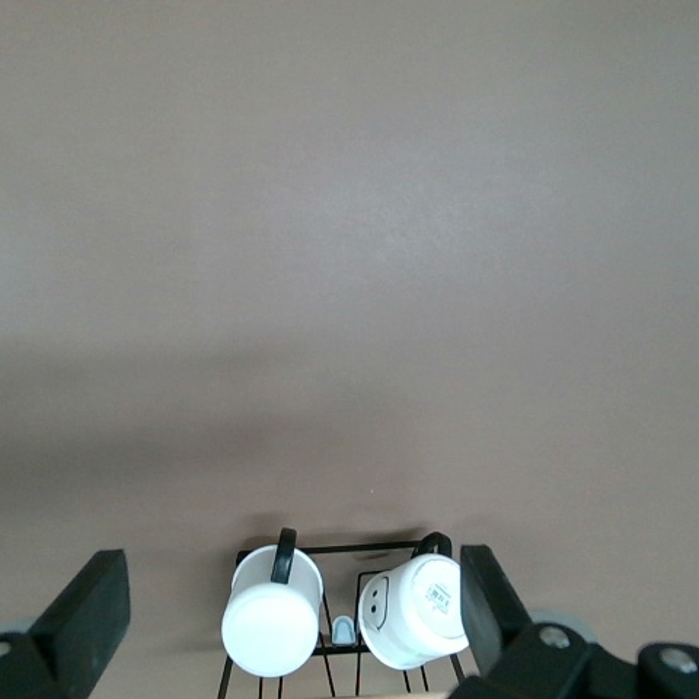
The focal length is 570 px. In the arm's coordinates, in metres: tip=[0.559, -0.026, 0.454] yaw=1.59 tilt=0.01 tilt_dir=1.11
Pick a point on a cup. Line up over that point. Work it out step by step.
Cup: pixel (273, 610)
Going straight down, the gripper lands at: (315, 356)
Error right in the image: about -0.037 m
Error up in the image: about -0.206 m
Image right, in the arm's axes = (cos(yaw), sin(yaw)) = (cos(1.59), sin(1.59)) = (-0.019, 1.000)
Image up, in the arm's axes = (-sin(yaw), cos(yaw)) = (-1.000, -0.019)
Move = error right * image right + error up * image up = -0.037 * (-0.019, 1.000) + (-0.206) * (-1.000, -0.019) = (0.207, -0.033) m
Goal = tip + move = (0.559, -0.026) + (0.207, -0.033) = (0.766, -0.059) m
Distance to move = sqrt(0.207^2 + (-0.033)^2) = 0.210 m
Lined up before moving (within 0.02 m)? 0.210 >= 0.02, so no
